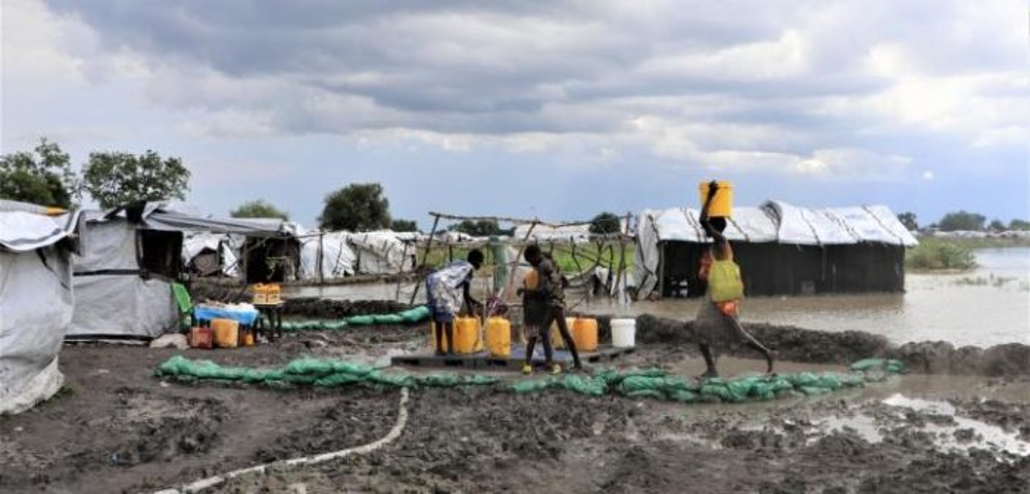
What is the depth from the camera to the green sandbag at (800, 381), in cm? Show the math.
Edge pixels: (786, 380), (817, 377)
Physical size across the view ~ 30.3 cm
Apparent size = sqrt((817 - 786)**2 + (380 - 377)**2) = 31 px
Focal length ~ 990 px
Distance = focal length * physical size / apparent size = 990 * 30.3 / 31 = 967.6 cm
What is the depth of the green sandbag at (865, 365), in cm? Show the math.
Edge pixels: (850, 366), (884, 362)
Physical size across the view ~ 38.7 cm
Apparent size = sqrt((884 - 850)**2 + (366 - 362)**2) = 34 px
Distance = focal length * physical size / apparent size = 990 * 38.7 / 34 = 1126.9 cm
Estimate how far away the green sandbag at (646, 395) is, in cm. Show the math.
Edge pixels: (626, 393), (664, 395)
Physical size across the view ~ 35.9 cm
Apparent size = sqrt((664 - 626)**2 + (395 - 393)**2) = 38 px
Distance = focal length * physical size / apparent size = 990 * 35.9 / 38 = 935.3 cm
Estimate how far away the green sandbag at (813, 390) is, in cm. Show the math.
Edge pixels: (795, 390), (833, 389)
Physical size across the view ~ 36.4 cm
Apparent size = sqrt((833 - 795)**2 + (390 - 389)**2) = 38 px
Distance = focal length * physical size / apparent size = 990 * 36.4 / 38 = 948.3 cm
